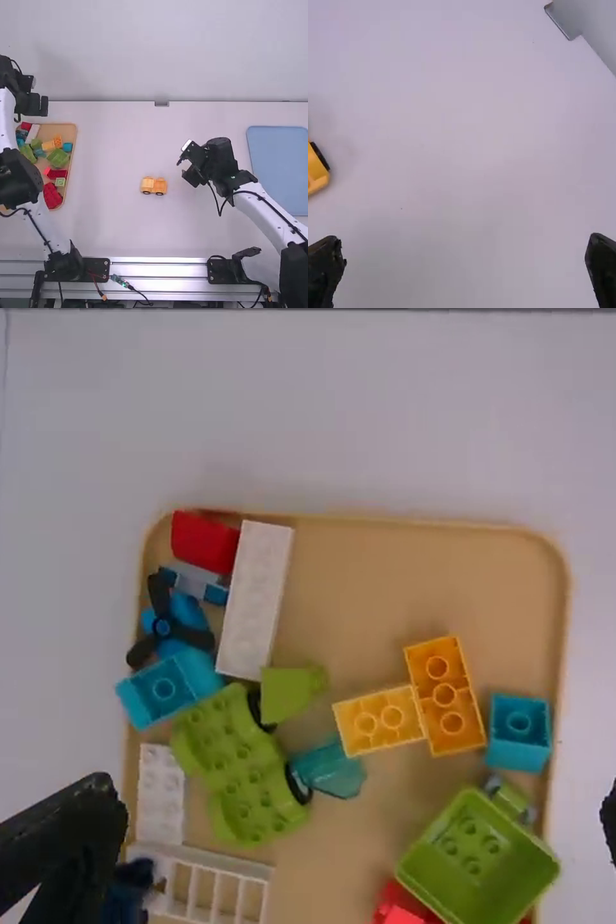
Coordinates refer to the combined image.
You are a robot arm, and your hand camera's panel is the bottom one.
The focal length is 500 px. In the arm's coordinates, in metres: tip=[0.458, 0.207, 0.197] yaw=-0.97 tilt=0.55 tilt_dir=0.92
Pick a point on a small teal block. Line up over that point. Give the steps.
Small teal block: pixel (520, 732)
Spot straight below the gripper: (424, 702)
Error right in the image ≈ 0.053 m
Error up in the image ≈ -0.016 m
Image right, in the arm's axes = (cos(yaw), sin(yaw)) = (cos(-0.97), sin(-0.97)) = (0.565, -0.825)
Image up, in the arm's axes = (-sin(yaw), cos(yaw)) = (0.825, 0.565)
Move = error right × image right + error up × image up = 0.053 × (0.565, -0.825) + (-0.016) × (0.825, 0.565) = (0.017, -0.053) m
Goal = tip + move = (0.458, 0.207) + (0.017, -0.053) = (0.475, 0.154) m
Distance to move = √(0.017² + (-0.053)²) = 0.056 m
Already lined up (within 0.02 m)? 0.056 ≥ 0.02, so no
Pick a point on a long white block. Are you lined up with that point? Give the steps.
Long white block: pixel (254, 602)
Spot straight below the gripper: (424, 702)
Error right in the image ≈ -0.104 m
Error up in the image ≈ 0.060 m
Image right, in the arm's axes = (cos(yaw), sin(yaw)) = (cos(-0.97), sin(-0.97)) = (0.565, -0.825)
Image up, in the arm's axes = (-sin(yaw), cos(yaw)) = (0.825, 0.565)
Move = error right × image right + error up × image up = -0.104 × (0.565, -0.825) + 0.060 × (0.825, 0.565) = (-0.009, 0.120) m
Goal = tip + move = (0.458, 0.207) + (-0.009, 0.120) = (0.449, 0.327) m
Distance to move = √((-0.009)² + 0.120²) = 0.120 m
Lined up (within 0.02 m)? 0.120 ≥ 0.02, so no
